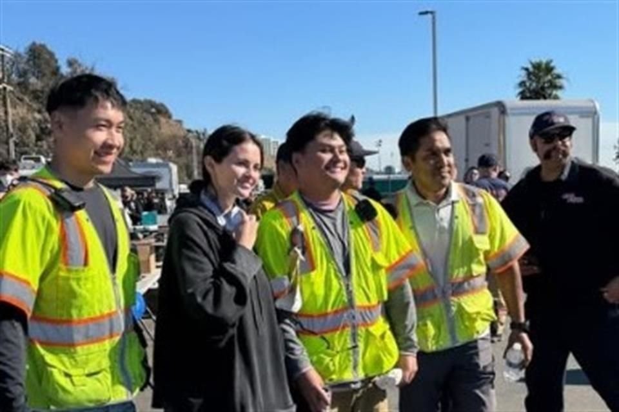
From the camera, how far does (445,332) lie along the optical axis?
3.62 m

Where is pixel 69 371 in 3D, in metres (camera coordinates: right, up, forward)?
(-0.75, -0.52, 2.45)

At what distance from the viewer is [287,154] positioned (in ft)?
11.3

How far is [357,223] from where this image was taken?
325 cm

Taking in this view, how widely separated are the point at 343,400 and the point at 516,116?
13.3 m

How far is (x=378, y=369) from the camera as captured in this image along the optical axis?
3.21 metres

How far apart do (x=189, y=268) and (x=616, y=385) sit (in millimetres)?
2718

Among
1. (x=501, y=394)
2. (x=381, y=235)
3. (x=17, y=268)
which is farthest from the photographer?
(x=501, y=394)

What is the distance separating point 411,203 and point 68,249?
5.98ft

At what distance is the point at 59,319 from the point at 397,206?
186 centimetres

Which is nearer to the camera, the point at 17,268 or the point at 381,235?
the point at 17,268

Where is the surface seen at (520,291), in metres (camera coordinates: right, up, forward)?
(1.07, -0.44, 3.95)

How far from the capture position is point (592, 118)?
1587cm

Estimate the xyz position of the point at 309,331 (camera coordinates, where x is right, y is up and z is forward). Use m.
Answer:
(0.00, -0.50, 3.10)

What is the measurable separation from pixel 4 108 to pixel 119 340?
50.1 metres

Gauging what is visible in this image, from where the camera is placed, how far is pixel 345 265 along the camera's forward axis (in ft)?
10.3

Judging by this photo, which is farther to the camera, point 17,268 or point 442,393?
point 442,393

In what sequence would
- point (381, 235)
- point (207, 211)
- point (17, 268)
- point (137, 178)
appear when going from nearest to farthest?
point (17, 268) < point (207, 211) < point (381, 235) < point (137, 178)

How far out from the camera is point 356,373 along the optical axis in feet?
10.3

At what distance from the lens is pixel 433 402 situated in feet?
12.0

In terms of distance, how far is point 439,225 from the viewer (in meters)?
3.70

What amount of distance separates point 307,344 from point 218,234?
65 centimetres
